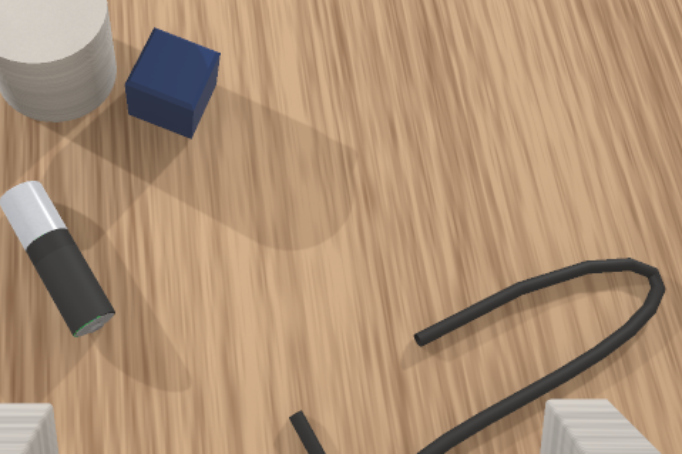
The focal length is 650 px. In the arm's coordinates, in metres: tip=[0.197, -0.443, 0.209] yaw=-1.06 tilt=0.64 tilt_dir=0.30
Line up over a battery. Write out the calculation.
Battery: at (57, 258)
Where the gripper would land if lowered vertically: (231, 439)
Gap right in the picture ≈ -0.056 m
Gap up in the picture ≈ 0.052 m
Picture right, in the arm's axes = (cos(yaw), sin(yaw)) = (cos(-1.06), sin(-1.06)) = (0.489, -0.872)
Picture up, in the arm's axes = (-sin(yaw), cos(yaw)) = (0.872, 0.489)
Move = gap right × picture right + gap up × picture up = -0.056 × (0.489, -0.872) + 0.052 × (0.872, 0.489) = (0.018, 0.074) m
Target = tip + move = (0.197, -0.443) + (0.018, 0.074) = (0.215, -0.369) m
Length of the move = √(0.018² + 0.074²) = 0.076 m
Lined up before the move (within 0.02 m)? 0.076 ≥ 0.02, so no
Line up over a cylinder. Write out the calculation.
Cylinder: at (43, 32)
Where the gripper would land if lowered vertically: (231, 439)
Gap right in the picture ≈ -0.061 m
Gap up in the picture ≈ 0.116 m
Picture right, in the arm's axes = (cos(yaw), sin(yaw)) = (cos(-1.06), sin(-1.06)) = (0.489, -0.872)
Picture up, in the arm's axes = (-sin(yaw), cos(yaw)) = (0.872, 0.489)
Move = gap right × picture right + gap up × picture up = -0.061 × (0.489, -0.872) + 0.116 × (0.872, 0.489) = (0.071, 0.110) m
Target = tip + move = (0.197, -0.443) + (0.071, 0.110) = (0.268, -0.333) m
Length of the move = √(0.071² + 0.110²) = 0.131 m
Lined up before the move (within 0.02 m)? 0.131 ≥ 0.02, so no
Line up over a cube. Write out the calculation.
Cube: at (171, 83)
Where the gripper would land if lowered vertically: (231, 439)
Gap right in the picture ≈ -0.023 m
Gap up in the picture ≈ 0.109 m
Picture right, in the arm's axes = (cos(yaw), sin(yaw)) = (cos(-1.06), sin(-1.06)) = (0.489, -0.872)
Picture up, in the arm's axes = (-sin(yaw), cos(yaw)) = (0.872, 0.489)
Move = gap right × picture right + gap up × picture up = -0.023 × (0.489, -0.872) + 0.109 × (0.872, 0.489) = (0.084, 0.073) m
Target = tip + move = (0.197, -0.443) + (0.084, 0.073) = (0.281, -0.370) m
Length of the move = √(0.084² + 0.073²) = 0.111 m
Lined up before the move (within 0.02 m)? 0.111 ≥ 0.02, so no
